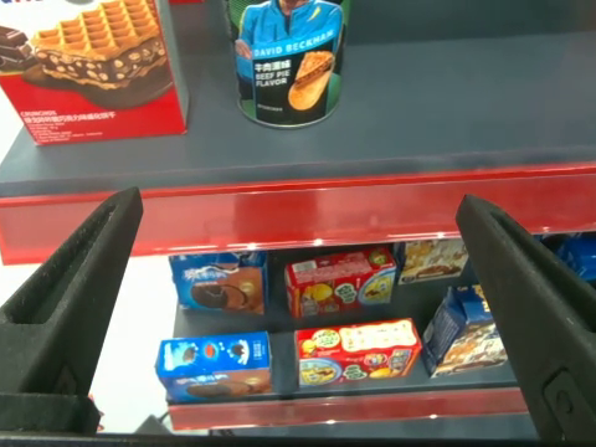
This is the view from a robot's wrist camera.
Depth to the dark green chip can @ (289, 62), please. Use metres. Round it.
0.22 m
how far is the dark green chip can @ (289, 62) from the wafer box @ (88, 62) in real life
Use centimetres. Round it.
10 cm
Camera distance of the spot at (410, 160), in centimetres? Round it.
23 cm
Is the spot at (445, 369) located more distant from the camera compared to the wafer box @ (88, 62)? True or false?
true
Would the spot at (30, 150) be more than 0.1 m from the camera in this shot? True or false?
true
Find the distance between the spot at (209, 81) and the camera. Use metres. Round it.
0.28 m
